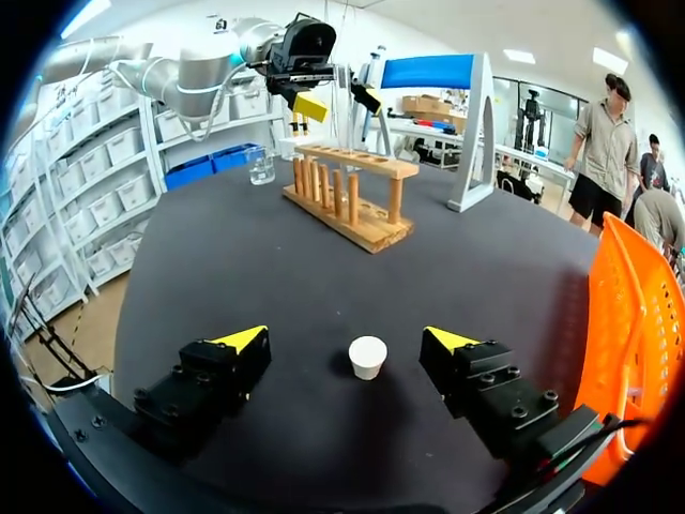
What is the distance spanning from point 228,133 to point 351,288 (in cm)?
236.7

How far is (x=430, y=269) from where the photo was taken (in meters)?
0.210

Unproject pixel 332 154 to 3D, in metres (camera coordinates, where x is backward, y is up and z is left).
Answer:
(-0.285, 0.129, 0.020)

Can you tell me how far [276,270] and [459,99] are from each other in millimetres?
5308

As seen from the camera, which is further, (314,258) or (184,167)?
(184,167)

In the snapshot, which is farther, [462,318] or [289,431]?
[462,318]

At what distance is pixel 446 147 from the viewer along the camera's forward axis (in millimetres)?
2919

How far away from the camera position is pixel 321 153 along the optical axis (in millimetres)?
306

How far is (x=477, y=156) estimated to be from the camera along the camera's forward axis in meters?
1.519

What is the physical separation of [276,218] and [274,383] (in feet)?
0.799

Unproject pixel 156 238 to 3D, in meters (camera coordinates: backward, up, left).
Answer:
(-0.297, 0.022, 0.339)

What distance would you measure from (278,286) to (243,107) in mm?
1814

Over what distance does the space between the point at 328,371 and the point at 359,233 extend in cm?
15.2

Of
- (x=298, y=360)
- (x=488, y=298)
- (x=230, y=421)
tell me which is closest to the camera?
(x=230, y=421)

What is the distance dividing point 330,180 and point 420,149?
3.211 meters

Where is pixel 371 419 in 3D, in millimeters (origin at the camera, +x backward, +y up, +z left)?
(-103, -97, -14)

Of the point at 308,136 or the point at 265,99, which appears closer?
the point at 308,136

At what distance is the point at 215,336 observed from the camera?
0.497 ft

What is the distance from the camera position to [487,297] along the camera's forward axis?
6.75 inches

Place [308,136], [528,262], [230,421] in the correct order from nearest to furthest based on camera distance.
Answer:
[230,421] < [528,262] < [308,136]

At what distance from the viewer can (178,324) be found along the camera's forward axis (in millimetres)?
156

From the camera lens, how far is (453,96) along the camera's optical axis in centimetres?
345.4

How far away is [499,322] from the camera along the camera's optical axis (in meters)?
0.147
